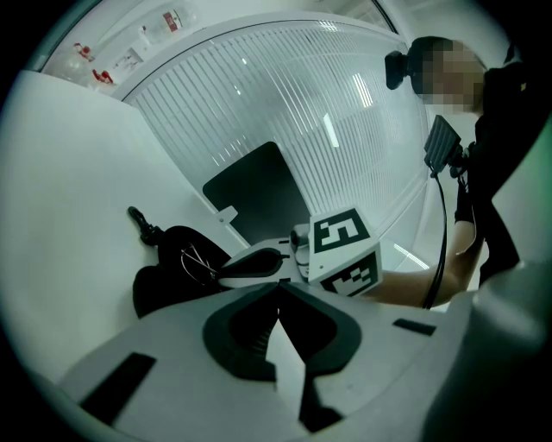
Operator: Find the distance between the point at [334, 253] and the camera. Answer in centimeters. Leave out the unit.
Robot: 10.0
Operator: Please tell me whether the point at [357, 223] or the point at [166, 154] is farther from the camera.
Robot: point at [166, 154]
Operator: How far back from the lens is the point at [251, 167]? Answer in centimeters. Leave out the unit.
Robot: 31.4
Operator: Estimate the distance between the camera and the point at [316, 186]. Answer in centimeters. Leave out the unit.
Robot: 46.7
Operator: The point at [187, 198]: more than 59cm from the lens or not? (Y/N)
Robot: N
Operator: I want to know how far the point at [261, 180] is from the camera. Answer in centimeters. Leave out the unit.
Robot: 33.9
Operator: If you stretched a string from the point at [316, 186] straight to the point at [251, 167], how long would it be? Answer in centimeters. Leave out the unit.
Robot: 26.1
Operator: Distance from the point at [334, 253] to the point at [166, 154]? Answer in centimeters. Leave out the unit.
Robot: 39.2
